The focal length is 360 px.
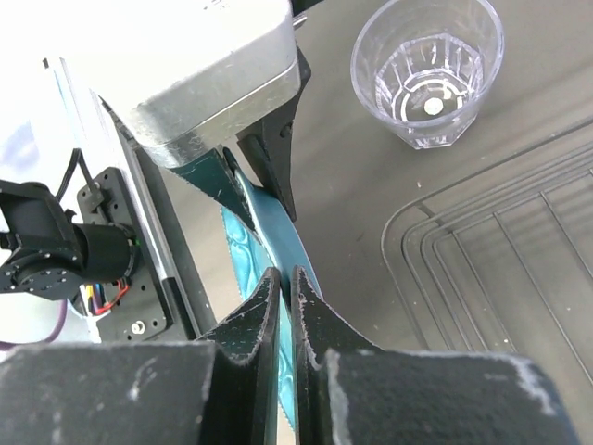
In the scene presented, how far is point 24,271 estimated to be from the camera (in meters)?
0.287

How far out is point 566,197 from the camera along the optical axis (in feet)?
0.815

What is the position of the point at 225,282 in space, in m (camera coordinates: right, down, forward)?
(-0.069, 0.055, 0.356)

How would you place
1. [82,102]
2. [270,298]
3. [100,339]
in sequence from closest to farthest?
[270,298], [100,339], [82,102]

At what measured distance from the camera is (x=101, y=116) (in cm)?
44.1

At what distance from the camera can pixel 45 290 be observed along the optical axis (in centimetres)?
31.3

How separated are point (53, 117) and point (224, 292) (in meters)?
0.349

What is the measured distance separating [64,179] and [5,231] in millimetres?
150

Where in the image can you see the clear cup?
(428, 69)

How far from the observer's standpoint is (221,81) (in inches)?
3.10

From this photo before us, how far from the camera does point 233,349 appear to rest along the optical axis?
71 mm

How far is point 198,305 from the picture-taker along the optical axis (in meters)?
0.381

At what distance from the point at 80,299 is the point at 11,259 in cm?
17.4

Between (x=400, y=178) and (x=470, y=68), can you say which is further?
(x=400, y=178)

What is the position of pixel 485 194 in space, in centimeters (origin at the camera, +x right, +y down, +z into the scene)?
(14.1, -2.3, 26.9)

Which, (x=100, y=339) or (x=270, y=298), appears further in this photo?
(x=100, y=339)

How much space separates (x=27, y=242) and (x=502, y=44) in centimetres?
34.4

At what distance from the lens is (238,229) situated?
0.225 meters
